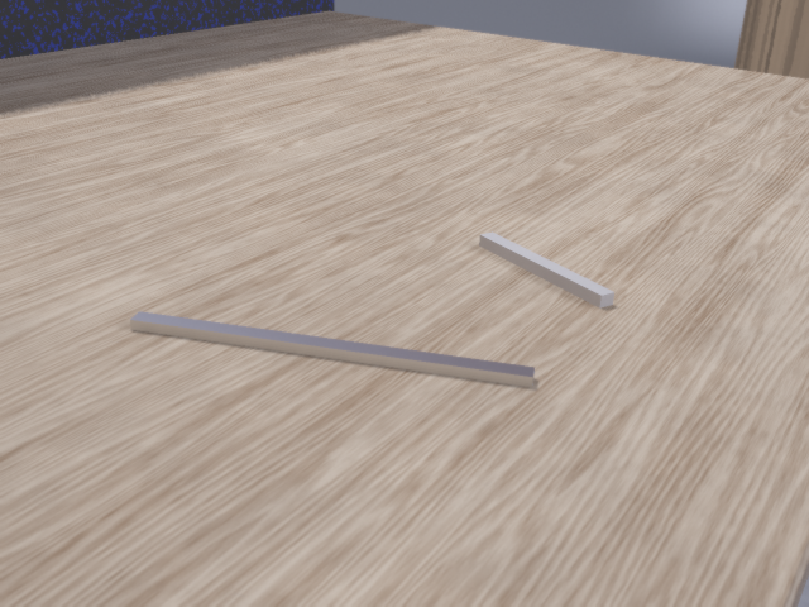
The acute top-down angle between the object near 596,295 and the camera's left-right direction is 56°.
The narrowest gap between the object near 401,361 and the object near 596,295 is 3 inches.
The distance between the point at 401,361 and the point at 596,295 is 5 inches.
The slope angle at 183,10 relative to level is 90°.
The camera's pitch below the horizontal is 24°.
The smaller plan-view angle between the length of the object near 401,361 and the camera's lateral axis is 12°.
